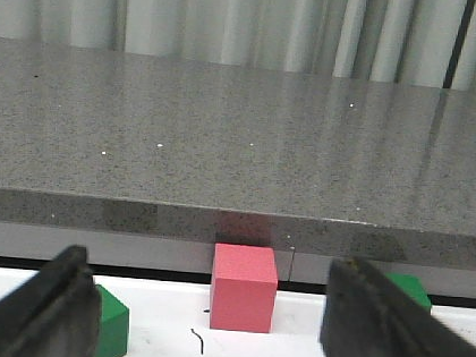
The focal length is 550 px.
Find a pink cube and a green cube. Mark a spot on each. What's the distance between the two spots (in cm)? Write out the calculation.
Pink cube: pixel (243, 289), depth ≈ 52.2 cm
Green cube: pixel (112, 341), depth ≈ 47.8 cm
Offset across the image ≈ 11.8 cm
Depth offset = 52.2 − 47.8 = 4.4 cm
Distance = √(offset across the image² + depth offset²) = √(11.8² + 4.4²) = 12.6 cm
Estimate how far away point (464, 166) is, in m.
0.765
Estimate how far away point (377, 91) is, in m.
1.094
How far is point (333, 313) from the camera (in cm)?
11.2
